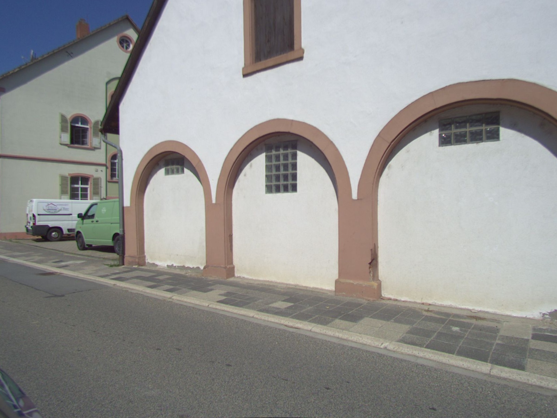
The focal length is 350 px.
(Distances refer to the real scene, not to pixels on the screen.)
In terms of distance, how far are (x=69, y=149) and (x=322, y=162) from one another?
20339 mm

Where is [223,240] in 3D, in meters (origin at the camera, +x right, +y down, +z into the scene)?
(-1.21, 0.68, 7.65)

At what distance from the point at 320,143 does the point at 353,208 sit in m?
1.31

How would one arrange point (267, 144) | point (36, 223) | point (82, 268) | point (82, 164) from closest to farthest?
point (267, 144) → point (82, 268) → point (36, 223) → point (82, 164)

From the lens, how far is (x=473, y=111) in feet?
16.7

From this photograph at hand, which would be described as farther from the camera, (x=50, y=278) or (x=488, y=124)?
(x=50, y=278)

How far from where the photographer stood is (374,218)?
18.8 ft

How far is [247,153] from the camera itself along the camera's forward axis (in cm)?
748

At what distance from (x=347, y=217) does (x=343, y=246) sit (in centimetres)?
48

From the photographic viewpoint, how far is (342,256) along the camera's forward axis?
20.6 feet

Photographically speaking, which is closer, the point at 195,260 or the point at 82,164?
the point at 195,260

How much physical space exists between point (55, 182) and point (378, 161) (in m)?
21.3

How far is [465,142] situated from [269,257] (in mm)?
4067

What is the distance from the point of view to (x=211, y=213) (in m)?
7.89

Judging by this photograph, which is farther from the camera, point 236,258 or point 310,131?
point 236,258

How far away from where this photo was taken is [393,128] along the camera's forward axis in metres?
5.52

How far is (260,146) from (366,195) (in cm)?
264

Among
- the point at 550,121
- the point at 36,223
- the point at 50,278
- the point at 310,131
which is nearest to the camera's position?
the point at 550,121

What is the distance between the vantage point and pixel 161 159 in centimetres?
923

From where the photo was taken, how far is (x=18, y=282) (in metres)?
7.75

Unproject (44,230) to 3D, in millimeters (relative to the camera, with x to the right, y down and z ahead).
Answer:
(-12079, 1098, 17917)

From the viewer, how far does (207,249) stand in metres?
7.92

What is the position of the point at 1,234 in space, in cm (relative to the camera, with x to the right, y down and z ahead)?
(-1518, 134, 1900)
